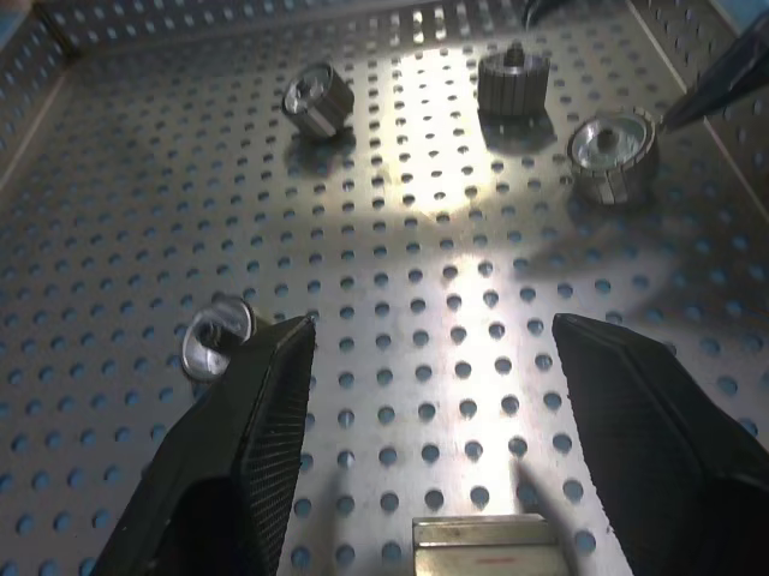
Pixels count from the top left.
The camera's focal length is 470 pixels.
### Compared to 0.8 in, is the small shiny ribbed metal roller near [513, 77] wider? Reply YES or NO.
YES.

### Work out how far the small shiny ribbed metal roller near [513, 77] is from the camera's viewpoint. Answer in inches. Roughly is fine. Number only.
9

